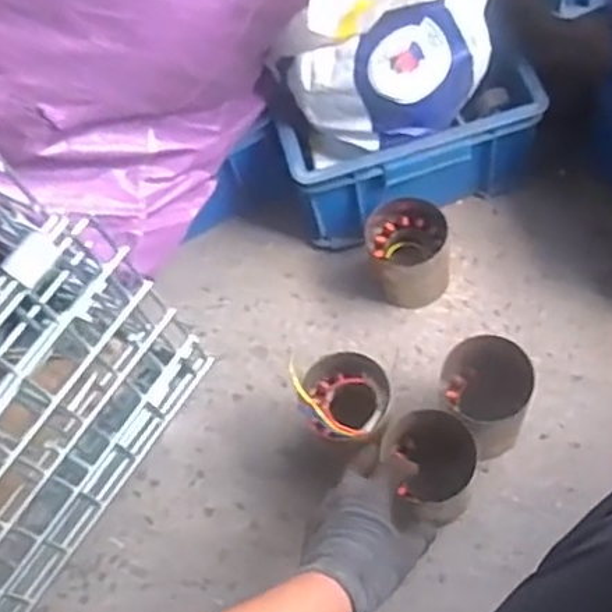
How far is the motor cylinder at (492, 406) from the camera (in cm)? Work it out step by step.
Opposite edges: (487, 334), (487, 461)
Physical size ~ 13.2 cm
Size in pixels = 461 - 334 = 127 px
Focal length ~ 800 px
Distance = focal length * physical size / size in pixels = 800 * 13.2 / 127 = 83.1 cm
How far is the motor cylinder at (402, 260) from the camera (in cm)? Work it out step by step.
Opposite edges: (408, 197), (408, 309)
Physical size ~ 13.2 cm
Size in pixels = 309 - 197 = 112 px
Distance = focal length * physical size / size in pixels = 800 * 13.2 / 112 = 94.3 cm
